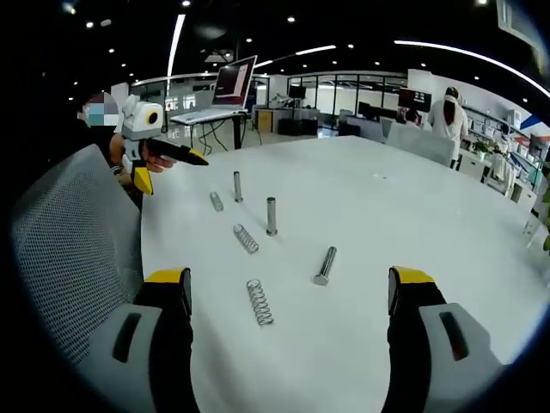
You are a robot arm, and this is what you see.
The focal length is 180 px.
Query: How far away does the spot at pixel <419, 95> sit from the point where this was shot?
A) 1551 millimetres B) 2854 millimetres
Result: B
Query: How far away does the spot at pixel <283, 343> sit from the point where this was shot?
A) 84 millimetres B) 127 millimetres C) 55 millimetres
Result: B
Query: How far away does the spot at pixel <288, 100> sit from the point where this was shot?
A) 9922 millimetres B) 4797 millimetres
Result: B
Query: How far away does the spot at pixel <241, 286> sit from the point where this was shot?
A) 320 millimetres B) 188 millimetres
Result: B
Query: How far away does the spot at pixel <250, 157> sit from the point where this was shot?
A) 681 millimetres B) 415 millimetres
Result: A
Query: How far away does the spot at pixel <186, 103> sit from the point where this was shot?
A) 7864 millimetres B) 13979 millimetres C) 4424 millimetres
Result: C
